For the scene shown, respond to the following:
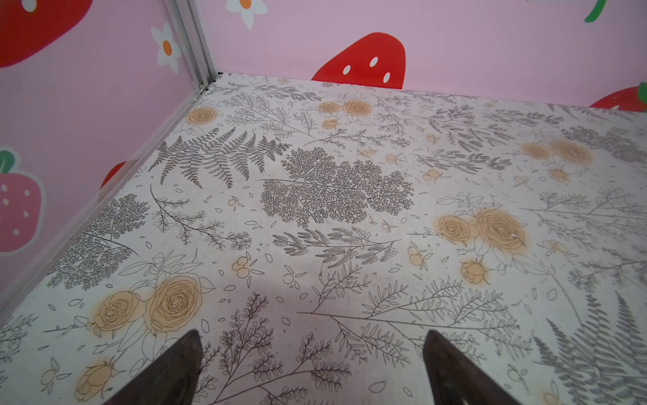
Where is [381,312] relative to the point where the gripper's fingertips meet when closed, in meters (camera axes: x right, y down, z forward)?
(0.050, 0.018, 0.072)

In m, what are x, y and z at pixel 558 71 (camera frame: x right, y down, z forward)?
(0.344, -0.185, 0.319)

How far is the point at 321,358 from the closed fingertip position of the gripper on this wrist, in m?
0.068

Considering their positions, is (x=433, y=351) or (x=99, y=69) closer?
(x=433, y=351)

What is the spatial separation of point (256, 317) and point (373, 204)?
0.140 metres

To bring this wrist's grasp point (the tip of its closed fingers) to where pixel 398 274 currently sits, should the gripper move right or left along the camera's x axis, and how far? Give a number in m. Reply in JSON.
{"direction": "right", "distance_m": 0.068}

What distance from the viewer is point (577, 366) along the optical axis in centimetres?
14.7

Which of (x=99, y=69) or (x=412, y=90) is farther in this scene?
(x=412, y=90)

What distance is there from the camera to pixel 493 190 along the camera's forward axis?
0.235m

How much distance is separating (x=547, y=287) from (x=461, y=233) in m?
0.067

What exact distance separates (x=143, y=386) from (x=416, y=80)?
44.1 centimetres

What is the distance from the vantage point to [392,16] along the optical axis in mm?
316

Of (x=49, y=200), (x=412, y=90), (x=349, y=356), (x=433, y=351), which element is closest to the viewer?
(x=433, y=351)

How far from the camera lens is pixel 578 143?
280 millimetres

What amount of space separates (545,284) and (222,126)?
365 mm

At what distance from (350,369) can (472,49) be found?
0.411 metres

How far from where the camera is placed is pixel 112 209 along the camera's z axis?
0.221 metres

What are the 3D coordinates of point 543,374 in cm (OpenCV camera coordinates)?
(14.6, 9.7, 14.4)

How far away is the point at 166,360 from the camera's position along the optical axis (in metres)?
0.076

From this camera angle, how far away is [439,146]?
0.276m

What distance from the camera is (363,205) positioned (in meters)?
0.223

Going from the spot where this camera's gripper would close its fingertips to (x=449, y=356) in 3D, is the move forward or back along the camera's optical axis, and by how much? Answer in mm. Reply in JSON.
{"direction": "back", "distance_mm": 18}

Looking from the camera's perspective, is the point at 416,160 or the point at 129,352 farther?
the point at 416,160

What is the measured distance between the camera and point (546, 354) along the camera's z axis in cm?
15.0

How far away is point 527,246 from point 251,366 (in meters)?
0.242

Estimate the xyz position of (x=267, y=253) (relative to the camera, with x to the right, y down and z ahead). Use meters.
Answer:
(-0.040, 0.033, 0.193)

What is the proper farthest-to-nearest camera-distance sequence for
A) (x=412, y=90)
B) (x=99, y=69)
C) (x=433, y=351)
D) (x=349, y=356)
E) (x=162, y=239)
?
(x=412, y=90), (x=99, y=69), (x=162, y=239), (x=349, y=356), (x=433, y=351)
